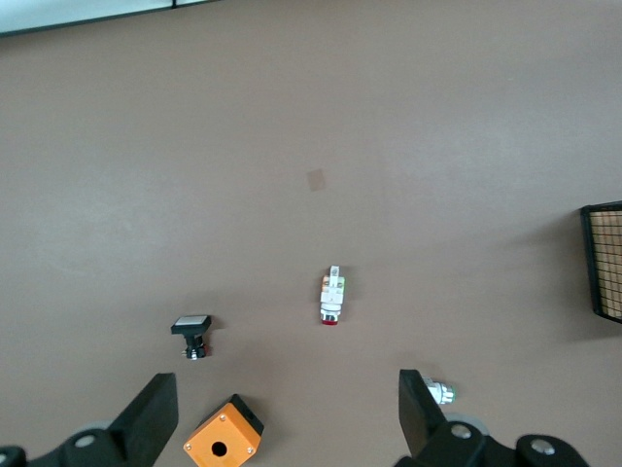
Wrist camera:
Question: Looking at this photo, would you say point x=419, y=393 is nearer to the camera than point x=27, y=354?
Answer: yes

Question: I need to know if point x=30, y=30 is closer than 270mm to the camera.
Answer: no

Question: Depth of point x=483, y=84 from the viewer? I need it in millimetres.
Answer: about 529mm

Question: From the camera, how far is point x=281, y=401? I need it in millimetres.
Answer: about 570mm

